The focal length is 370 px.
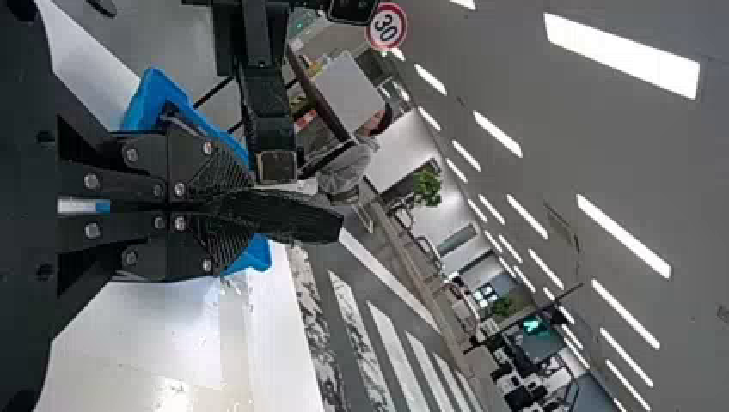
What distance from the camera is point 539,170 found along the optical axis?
5231mm

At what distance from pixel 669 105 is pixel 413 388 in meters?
3.090

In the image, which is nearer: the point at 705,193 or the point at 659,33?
the point at 659,33

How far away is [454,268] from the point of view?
8166 millimetres

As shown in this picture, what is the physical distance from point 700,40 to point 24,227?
297.1cm

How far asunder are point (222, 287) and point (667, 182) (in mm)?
3639

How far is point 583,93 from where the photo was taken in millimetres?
3338

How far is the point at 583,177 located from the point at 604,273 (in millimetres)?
1941

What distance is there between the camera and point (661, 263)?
375.1 centimetres

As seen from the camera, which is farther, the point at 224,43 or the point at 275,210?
the point at 224,43

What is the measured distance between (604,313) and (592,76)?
476.5 centimetres

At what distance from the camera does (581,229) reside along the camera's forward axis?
5103 millimetres

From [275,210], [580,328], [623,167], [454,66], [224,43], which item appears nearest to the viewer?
[275,210]

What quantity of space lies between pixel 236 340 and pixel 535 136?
4.897 meters

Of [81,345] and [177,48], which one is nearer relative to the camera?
[81,345]

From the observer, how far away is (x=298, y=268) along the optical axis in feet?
9.301

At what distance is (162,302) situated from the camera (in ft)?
1.368

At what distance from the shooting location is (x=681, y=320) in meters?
4.125

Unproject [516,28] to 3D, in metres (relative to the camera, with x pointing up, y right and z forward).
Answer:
(1.774, 1.471, 3.729)

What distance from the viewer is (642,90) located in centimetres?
270.4

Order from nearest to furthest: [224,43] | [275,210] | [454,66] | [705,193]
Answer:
[275,210]
[224,43]
[705,193]
[454,66]

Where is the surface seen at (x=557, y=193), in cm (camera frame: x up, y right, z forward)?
(15.3, 256.2, 507.8)

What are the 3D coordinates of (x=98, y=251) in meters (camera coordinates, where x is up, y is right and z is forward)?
(-0.018, -0.100, 0.137)
